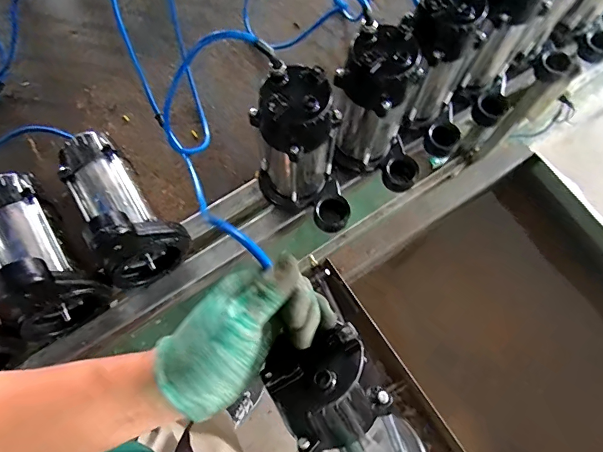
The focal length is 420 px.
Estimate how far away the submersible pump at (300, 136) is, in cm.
58.6
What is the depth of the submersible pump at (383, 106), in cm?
61.4
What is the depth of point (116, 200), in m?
0.54
